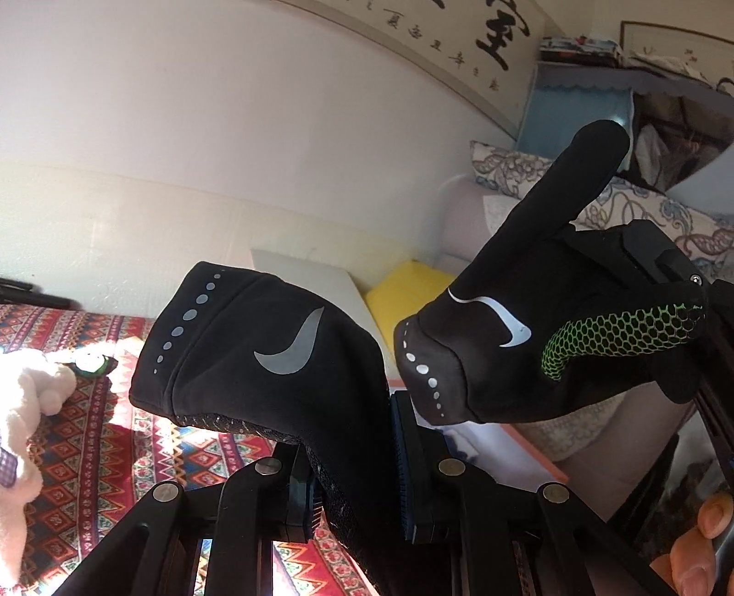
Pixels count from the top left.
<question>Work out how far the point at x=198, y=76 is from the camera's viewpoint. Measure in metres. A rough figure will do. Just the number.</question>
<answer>0.55</answer>
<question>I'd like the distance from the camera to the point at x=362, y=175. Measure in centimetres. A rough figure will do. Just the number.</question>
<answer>89</answer>
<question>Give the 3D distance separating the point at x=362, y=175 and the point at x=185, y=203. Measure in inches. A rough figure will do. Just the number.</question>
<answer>21</answer>
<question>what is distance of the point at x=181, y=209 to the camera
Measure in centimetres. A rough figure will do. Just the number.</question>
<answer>69</answer>
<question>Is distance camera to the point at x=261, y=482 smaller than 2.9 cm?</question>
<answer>nope</answer>
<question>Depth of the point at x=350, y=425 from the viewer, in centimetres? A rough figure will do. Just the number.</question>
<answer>9</answer>
